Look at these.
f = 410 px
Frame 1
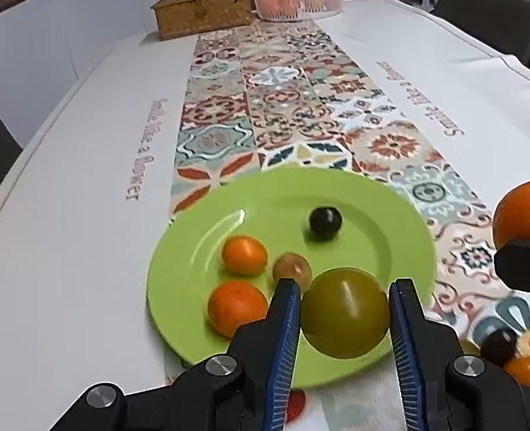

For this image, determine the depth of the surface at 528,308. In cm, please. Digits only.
23.8
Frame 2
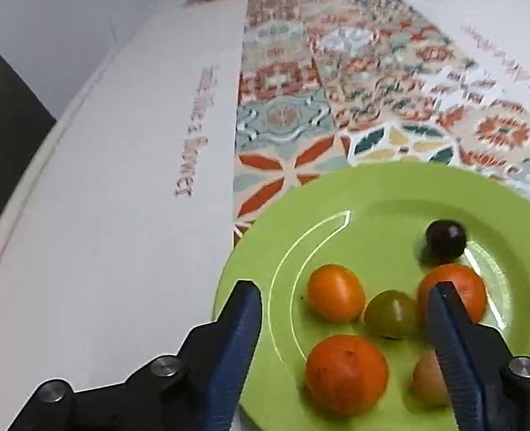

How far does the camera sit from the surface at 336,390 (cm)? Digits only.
16.8
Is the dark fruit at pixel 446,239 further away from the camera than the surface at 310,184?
no
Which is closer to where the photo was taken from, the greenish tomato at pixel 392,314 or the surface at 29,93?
greenish tomato at pixel 392,314
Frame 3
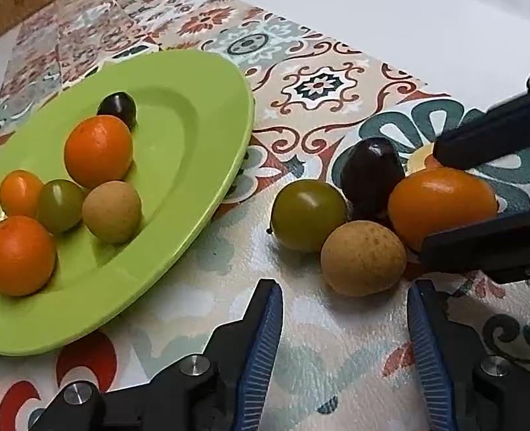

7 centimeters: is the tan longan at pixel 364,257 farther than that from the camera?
yes
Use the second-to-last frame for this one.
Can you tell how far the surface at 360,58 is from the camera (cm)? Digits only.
46.4
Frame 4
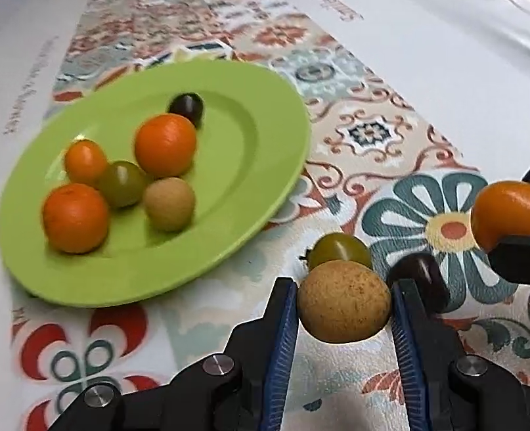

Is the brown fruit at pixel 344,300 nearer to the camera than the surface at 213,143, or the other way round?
brown fruit at pixel 344,300
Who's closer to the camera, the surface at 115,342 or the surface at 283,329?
surface at 283,329
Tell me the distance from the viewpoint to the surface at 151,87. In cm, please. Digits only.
30.4
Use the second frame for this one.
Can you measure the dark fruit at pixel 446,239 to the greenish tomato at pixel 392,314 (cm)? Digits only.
6.1
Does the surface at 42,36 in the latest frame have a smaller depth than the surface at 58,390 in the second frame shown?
no
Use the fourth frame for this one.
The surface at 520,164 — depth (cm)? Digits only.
20.8
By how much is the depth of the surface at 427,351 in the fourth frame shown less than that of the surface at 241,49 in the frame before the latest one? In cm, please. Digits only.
19.1
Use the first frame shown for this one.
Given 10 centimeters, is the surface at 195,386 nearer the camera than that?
yes
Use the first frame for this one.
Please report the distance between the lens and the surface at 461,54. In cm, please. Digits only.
62.6
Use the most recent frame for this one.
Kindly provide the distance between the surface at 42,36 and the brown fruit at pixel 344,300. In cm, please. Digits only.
66.8
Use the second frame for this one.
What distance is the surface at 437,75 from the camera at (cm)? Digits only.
40.0
